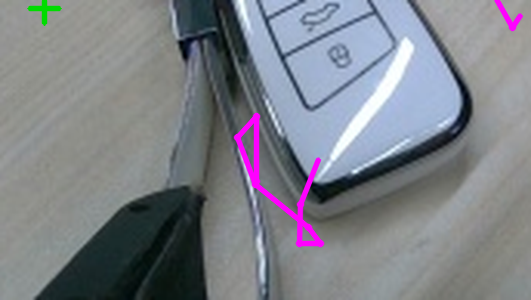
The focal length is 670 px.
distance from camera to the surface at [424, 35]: 0.135 m
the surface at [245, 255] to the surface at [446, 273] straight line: 0.040 m
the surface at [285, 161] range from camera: 0.133 m
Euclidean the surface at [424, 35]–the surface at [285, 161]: 0.039 m
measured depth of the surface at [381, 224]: 0.132 m
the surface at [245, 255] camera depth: 0.134 m
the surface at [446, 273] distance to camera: 0.126 m
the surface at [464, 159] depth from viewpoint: 0.136 m
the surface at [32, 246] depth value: 0.140 m
